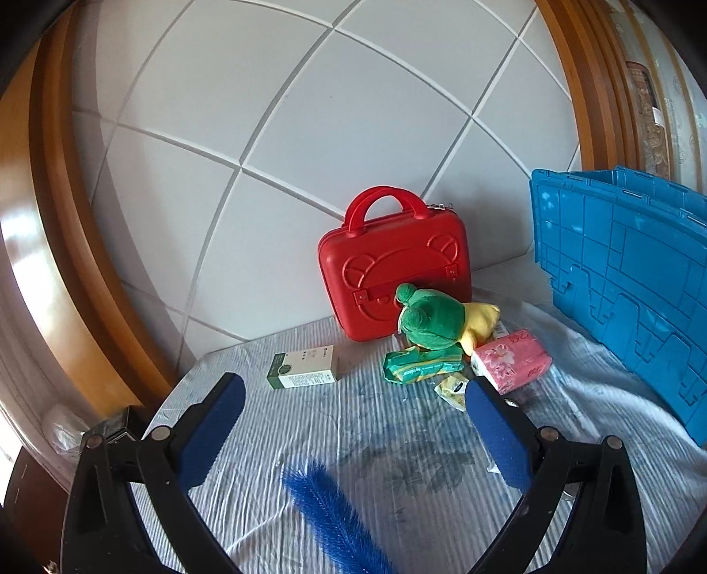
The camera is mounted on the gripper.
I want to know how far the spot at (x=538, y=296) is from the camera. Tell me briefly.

542 millimetres.

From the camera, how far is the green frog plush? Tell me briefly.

410 millimetres or so.

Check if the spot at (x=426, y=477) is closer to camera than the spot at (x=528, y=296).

Yes.

